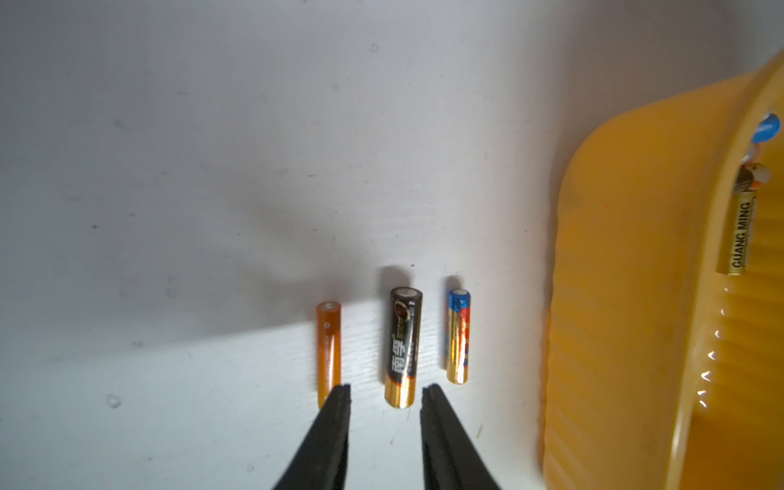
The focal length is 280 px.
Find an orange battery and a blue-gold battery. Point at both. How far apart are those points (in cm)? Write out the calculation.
Orange battery: at (328, 310), depth ~ 11.0 cm
Blue-gold battery: at (458, 295), depth ~ 12.6 cm
Gap across the image ~ 5.6 cm
Depth gap = 12.6 - 11.0 = 1.6 cm
Distance = sqrt(gap across the image**2 + depth gap**2) = sqrt(5.6**2 + 1.6**2) = 5.8 cm
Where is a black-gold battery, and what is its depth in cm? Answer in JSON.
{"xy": [404, 297], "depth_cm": 11.5}
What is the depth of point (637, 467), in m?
0.104
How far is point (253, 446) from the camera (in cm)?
12.0
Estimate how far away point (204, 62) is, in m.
0.092
